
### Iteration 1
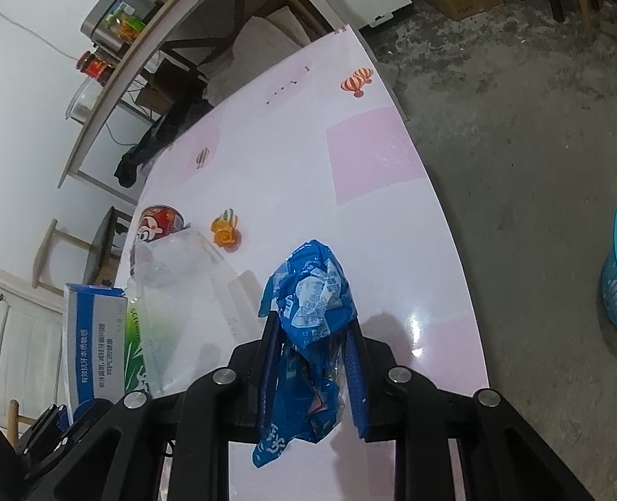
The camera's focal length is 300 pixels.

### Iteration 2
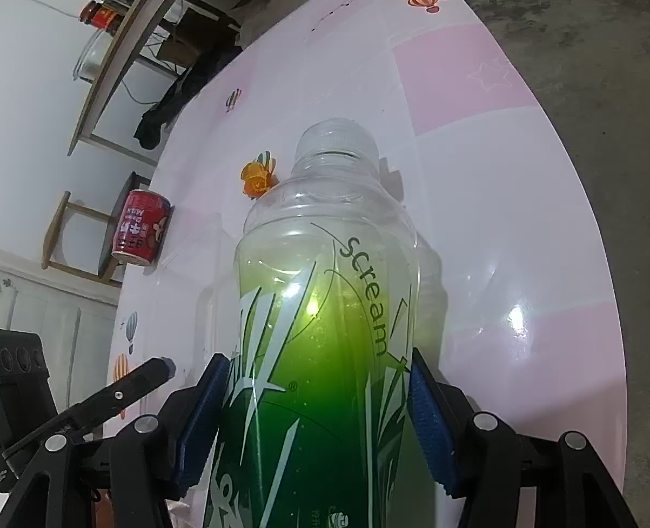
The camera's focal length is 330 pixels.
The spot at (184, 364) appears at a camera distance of 26cm.
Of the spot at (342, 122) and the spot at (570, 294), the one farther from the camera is the spot at (342, 122).
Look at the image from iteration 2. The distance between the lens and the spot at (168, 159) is 55cm.
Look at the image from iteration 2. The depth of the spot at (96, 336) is 145cm.
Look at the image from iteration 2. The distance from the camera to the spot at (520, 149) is 12cm.
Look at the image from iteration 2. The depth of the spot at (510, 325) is 11cm.
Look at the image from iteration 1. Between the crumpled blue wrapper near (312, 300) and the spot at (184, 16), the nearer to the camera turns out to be the crumpled blue wrapper near (312, 300).
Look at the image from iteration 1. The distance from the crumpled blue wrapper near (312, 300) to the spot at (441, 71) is 108cm.
